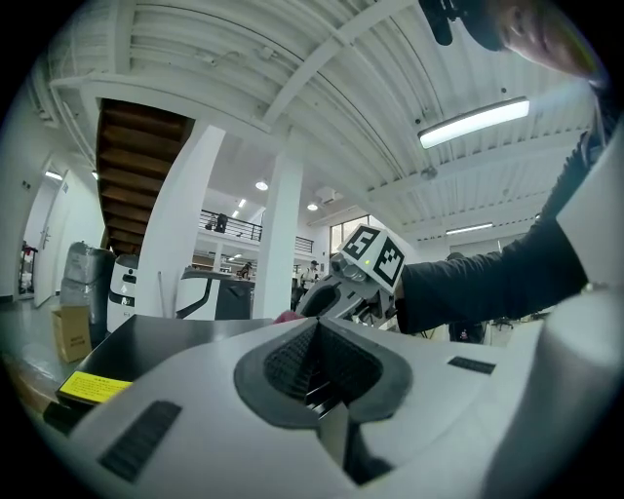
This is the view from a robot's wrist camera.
So how far away from us is the surface at (x=434, y=145) in this picture? No need to be exact.
100 cm
So how far away from us is the surface at (x=255, y=291) in this picture? No need to be exact.
114 cm
So how far away from us is the surface at (x=383, y=181) in this picture? No need to be exact.
218 cm
So how far away from us is the surface at (x=316, y=147) in this picture? No need to be exact.
162 cm
So how far away from us is the surface at (x=290, y=208) in this picture? No need to be exact.
123 cm
So how far away from us is the surface at (x=282, y=311) in this picture? No need to be exact.
104 cm
Let me know the depth of the surface at (x=410, y=203). No need to be exact.
264 cm
In three-dimensional space, how far apart are the surface at (x=383, y=181) and the surface at (x=255, y=291)? No need to be exact.
239 cm
